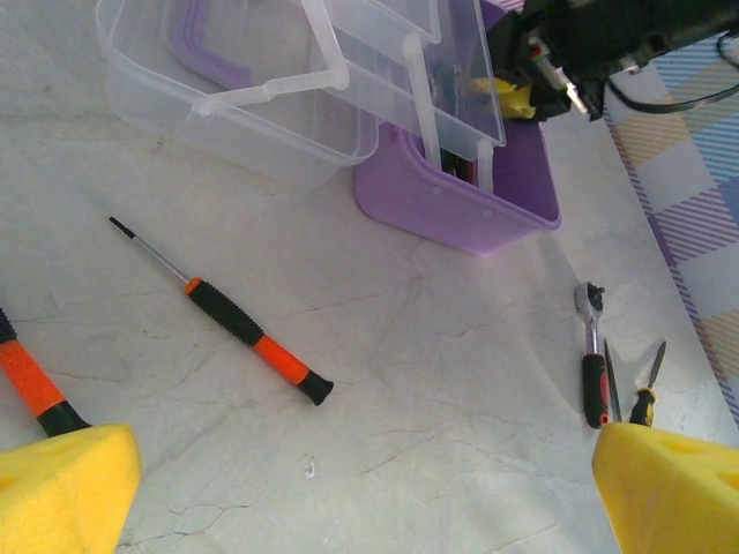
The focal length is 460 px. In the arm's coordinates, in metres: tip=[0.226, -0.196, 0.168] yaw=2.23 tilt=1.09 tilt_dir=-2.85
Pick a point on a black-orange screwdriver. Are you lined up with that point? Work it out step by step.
Black-orange screwdriver: pixel (248, 329)
Where the gripper would land if it went straight down: (173, 495)
Gap right in the image ≈ 0.020 m
Gap up in the image ≈ 0.079 m
Image right, in the arm's axes = (cos(yaw), sin(yaw)) = (cos(2.23), sin(2.23)) = (-0.612, 0.790)
Image up, in the arm's axes = (-sin(yaw), cos(yaw)) = (-0.790, -0.612)
Move = gap right × image right + gap up × image up = 0.020 × (-0.612, 0.790) + 0.079 × (-0.790, -0.612) = (-0.075, -0.033) m
Target = tip + move = (0.226, -0.196) + (-0.075, -0.033) = (0.151, -0.229) m
Length of the move = √((-0.075)² + (-0.033)²) = 0.082 m
Lined up (within 0.02 m)? 0.082 ≥ 0.02, so no
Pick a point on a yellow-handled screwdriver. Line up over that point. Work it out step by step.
Yellow-handled screwdriver: pixel (644, 399)
Where the gripper would land if it went straight down: (173, 495)
Gap right in the image ≈ 0.418 m
Gap up in the image ≈ 0.096 m
Image right, in the arm's axes = (cos(yaw), sin(yaw)) = (cos(2.23), sin(2.23)) = (-0.612, 0.790)
Image up, in the arm's axes = (-sin(yaw), cos(yaw)) = (-0.790, -0.612)
Move = gap right × image right + gap up × image up = 0.418 × (-0.612, 0.790) + 0.096 × (-0.790, -0.612) = (-0.332, 0.271) m
Target = tip + move = (0.226, -0.196) + (-0.332, 0.271) = (-0.106, 0.075) m
Length of the move = √((-0.332)² + 0.271²) = 0.429 m
Lined up already (within 0.02 m)? 0.429 ≥ 0.02, so no
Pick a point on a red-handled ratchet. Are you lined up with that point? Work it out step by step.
Red-handled ratchet: pixel (591, 346)
Where the gripper would land if it went straight down: (173, 495)
Gap right in the image ≈ 0.350 m
Gap up in the image ≈ 0.138 m
Image right, in the arm's axes = (cos(yaw), sin(yaw)) = (cos(2.23), sin(2.23)) = (-0.612, 0.790)
Image up, in the arm's axes = (-sin(yaw), cos(yaw)) = (-0.790, -0.612)
Move = gap right × image right + gap up × image up = 0.350 × (-0.612, 0.790) + 0.138 × (-0.790, -0.612) = (-0.323, 0.192) m
Target = tip + move = (0.226, -0.196) + (-0.323, 0.192) = (-0.097, -0.004) m
Length of the move = √((-0.323)² + 0.192²) = 0.376 m
Lined up (within 0.02 m)? 0.376 ≥ 0.02, so no
